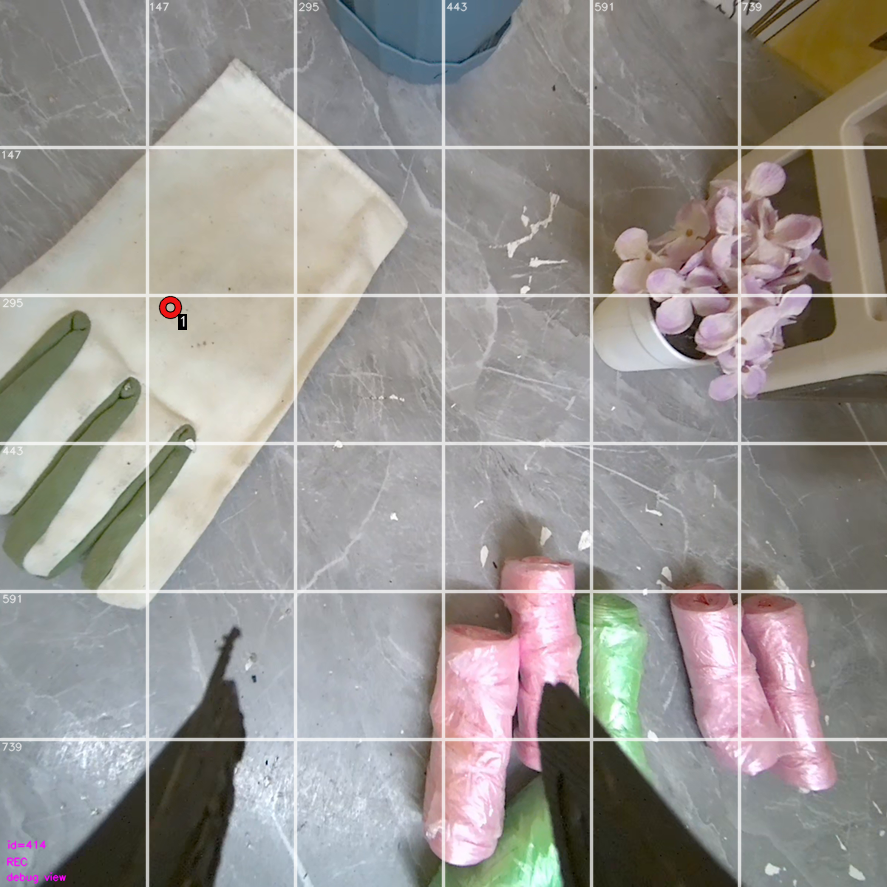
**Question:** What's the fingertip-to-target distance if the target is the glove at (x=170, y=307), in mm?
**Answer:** 219

